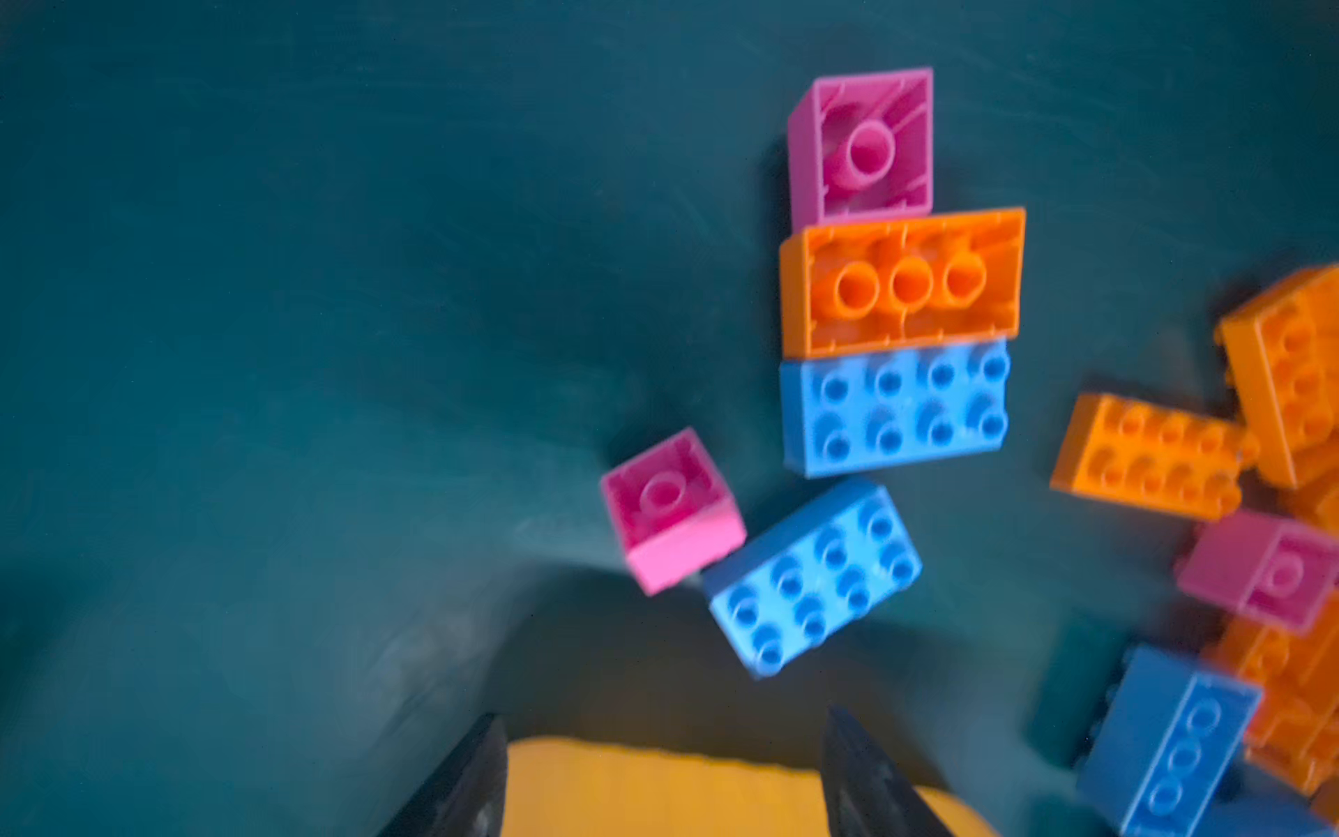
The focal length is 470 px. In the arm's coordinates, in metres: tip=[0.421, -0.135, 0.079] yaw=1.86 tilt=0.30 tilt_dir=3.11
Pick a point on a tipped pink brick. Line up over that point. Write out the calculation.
Tipped pink brick: at (670, 508)
Where the gripper would land: (634, 576)
Offset right in the picture ~ 0.009 m
Offset up in the picture ~ 0.030 m
Picture right, in the arm's axes = (cos(yaw), sin(yaw)) = (cos(1.86), sin(1.86)) = (-0.285, 0.958)
Picture up, in the arm's axes = (-sin(yaw), cos(yaw)) = (-0.958, -0.285)
Move = offset right * picture right + offset up * picture up = 0.009 * (-0.285, 0.958) + 0.030 * (-0.958, -0.285) = (-0.031, 0.000) m
Target = tip + move = (0.421, -0.135) + (-0.031, 0.000) = (0.390, -0.135) m
Distance to move = sqrt((-0.031)**2 + 0.000**2) = 0.031 m
Lined up already (within 0.02 m)? 0.031 >= 0.02, so no
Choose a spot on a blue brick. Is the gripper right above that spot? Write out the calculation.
Blue brick: at (814, 576)
Where the gripper would land: (634, 576)
Offset right in the picture ~ 0.057 m
Offset up in the picture ~ 0.005 m
Picture right, in the arm's axes = (cos(yaw), sin(yaw)) = (cos(1.86), sin(1.86)) = (-0.285, 0.958)
Picture up, in the arm's axes = (-sin(yaw), cos(yaw)) = (-0.958, -0.285)
Move = offset right * picture right + offset up * picture up = 0.057 * (-0.285, 0.958) + 0.005 * (-0.958, -0.285) = (-0.021, 0.053) m
Target = tip + move = (0.421, -0.135) + (-0.021, 0.053) = (0.400, -0.082) m
Distance to move = sqrt((-0.021)**2 + 0.053**2) = 0.057 m
Lined up (within 0.02 m)? 0.057 >= 0.02, so no
